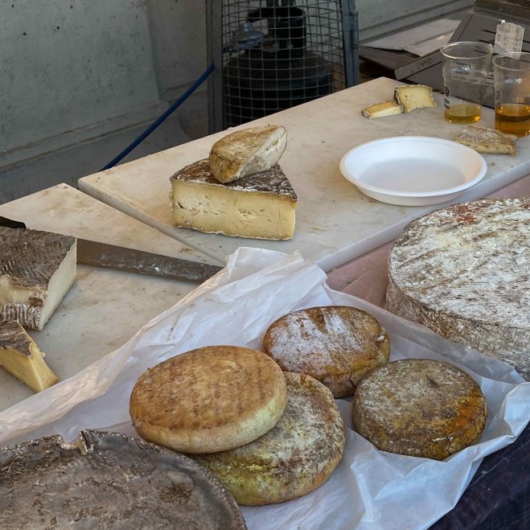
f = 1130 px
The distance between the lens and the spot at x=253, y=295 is 1.13 meters.
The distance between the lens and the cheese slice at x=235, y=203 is 1.27 meters.
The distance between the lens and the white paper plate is 1.39 meters.
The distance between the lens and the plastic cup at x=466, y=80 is 1.56 meters.
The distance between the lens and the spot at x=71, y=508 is 0.91 meters.
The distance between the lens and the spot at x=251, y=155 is 1.26 meters.
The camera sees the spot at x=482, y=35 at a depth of 1.57 meters.
